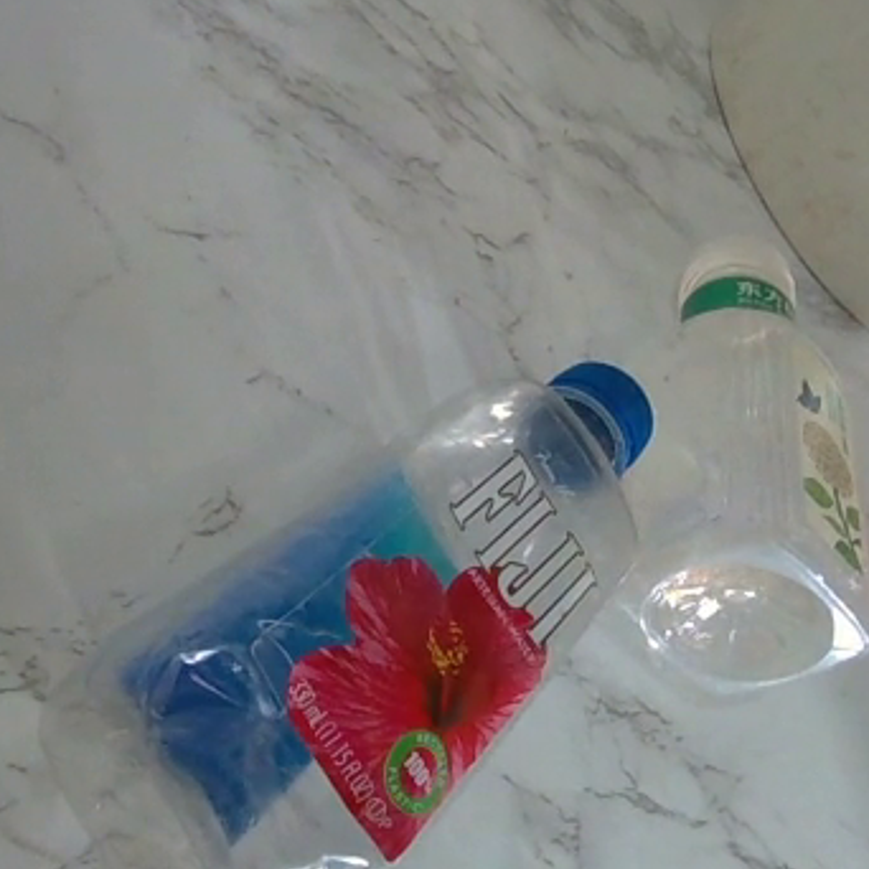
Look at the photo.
(1) Am I supposed to move up or down in my camera frame to point at the Fiji bottle seen at (384, 694)?
Solution: down
(2) In this image, is the green-capped bottle seen at (758, 476) less than 3.9 inches from the tips of the fingers? Answer yes or no.
Solution: no
